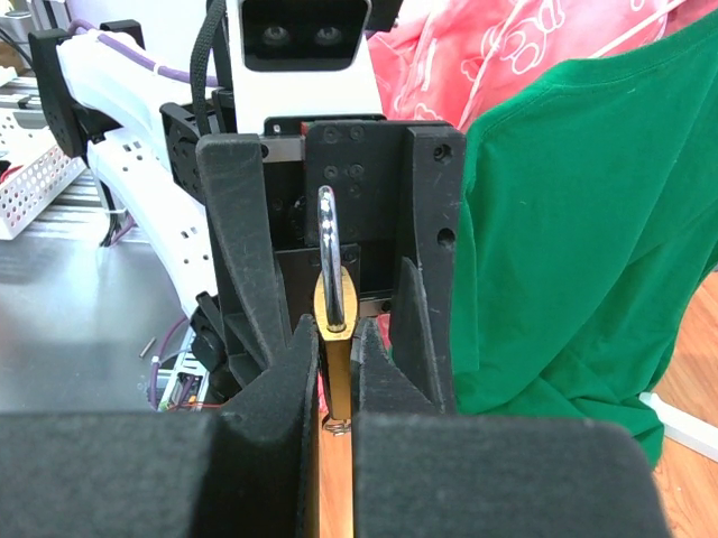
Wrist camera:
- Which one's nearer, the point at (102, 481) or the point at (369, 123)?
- The point at (102, 481) is nearer the lens.
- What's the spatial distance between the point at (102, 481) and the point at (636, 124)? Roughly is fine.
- That's roughly 41 centimetres.
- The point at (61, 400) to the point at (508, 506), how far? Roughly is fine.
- My estimate is 61 centimetres.
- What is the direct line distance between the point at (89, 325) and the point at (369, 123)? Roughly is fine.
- Around 57 centimetres, point to point.
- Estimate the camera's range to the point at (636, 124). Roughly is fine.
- The camera is 35 centimetres from the point at (636, 124).
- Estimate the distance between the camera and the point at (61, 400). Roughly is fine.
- Maybe 53 centimetres.
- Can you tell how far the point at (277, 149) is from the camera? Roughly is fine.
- The point at (277, 149) sits about 18 centimetres away.
